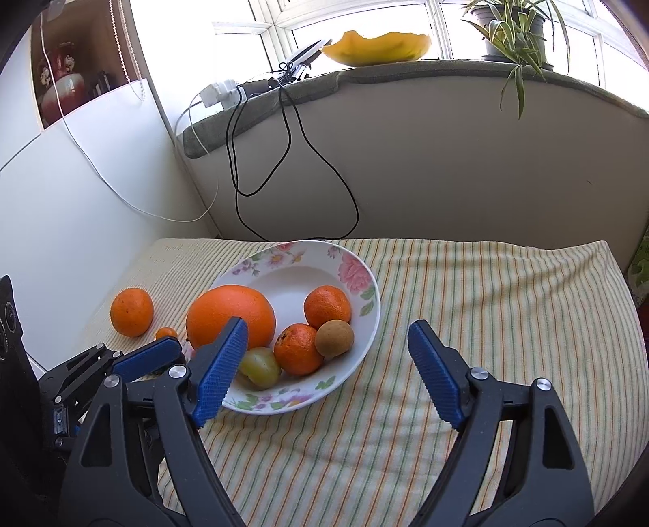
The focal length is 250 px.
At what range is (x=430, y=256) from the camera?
0.782ft

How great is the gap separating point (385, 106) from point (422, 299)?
298mm

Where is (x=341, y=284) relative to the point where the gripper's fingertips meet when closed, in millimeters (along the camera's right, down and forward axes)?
(13, -11, 94)

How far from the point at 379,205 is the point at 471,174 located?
18.4 cm

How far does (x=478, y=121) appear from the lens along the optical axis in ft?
0.950

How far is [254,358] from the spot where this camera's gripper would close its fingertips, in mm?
69

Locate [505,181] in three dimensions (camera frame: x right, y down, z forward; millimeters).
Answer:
(305, -128, 331)

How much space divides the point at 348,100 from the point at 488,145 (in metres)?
0.236

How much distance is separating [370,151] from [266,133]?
199mm

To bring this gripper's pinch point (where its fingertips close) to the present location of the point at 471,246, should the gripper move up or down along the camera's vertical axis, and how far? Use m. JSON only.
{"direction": "up", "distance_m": 0.047}

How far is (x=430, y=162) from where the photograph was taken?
0.368 meters

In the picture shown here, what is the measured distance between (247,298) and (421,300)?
0.147 metres

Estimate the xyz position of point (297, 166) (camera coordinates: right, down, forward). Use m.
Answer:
(-0.054, -0.173, 0.460)

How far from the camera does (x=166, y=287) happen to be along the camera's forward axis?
1.106 feet

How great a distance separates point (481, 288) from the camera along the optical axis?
0.191 m

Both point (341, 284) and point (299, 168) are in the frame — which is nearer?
point (341, 284)

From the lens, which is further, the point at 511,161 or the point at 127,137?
the point at 127,137

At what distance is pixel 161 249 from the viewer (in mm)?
449

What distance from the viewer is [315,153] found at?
16.91 inches

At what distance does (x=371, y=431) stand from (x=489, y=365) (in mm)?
98

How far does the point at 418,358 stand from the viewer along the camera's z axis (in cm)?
9.7

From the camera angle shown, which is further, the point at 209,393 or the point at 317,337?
the point at 317,337

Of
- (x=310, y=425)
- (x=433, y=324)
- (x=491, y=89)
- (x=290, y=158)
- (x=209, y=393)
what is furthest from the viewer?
(x=290, y=158)

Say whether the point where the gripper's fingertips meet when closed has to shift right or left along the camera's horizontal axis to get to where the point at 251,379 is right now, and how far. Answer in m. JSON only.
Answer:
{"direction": "left", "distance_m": 0.053}

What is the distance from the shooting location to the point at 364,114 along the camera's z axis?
35.2 centimetres

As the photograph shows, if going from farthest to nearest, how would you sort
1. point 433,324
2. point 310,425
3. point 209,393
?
point 433,324, point 310,425, point 209,393

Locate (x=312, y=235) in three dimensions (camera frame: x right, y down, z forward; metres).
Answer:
(-0.030, -0.047, 0.572)
